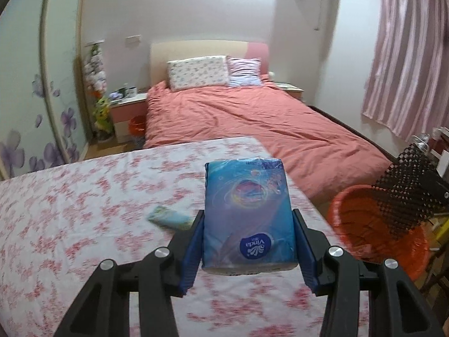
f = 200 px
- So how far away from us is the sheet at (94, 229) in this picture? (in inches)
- The sheet at (94, 229) sits about 9.6 in away.
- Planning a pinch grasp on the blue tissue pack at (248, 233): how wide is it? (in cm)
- Maybe 4.5 cm.
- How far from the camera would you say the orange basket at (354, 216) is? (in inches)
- About 18.5 in.
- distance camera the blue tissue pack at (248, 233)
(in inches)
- The blue tissue pack at (248, 233) sits about 3.6 in away.
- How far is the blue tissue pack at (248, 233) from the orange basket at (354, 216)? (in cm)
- Close to 48.4 cm.
